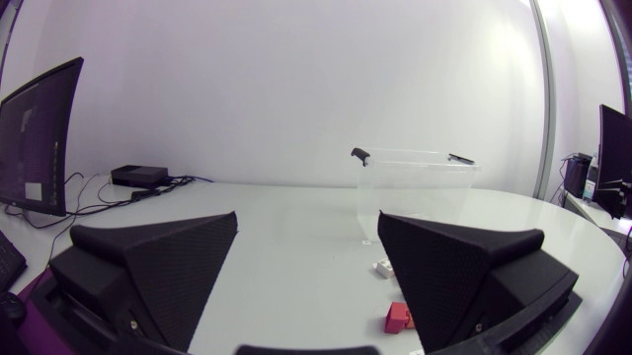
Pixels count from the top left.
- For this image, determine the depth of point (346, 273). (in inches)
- 13 inches
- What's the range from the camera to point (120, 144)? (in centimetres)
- 74 centimetres
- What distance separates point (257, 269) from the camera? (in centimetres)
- 34 centimetres
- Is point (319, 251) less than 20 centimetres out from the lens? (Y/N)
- N
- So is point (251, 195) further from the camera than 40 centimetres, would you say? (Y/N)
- Y
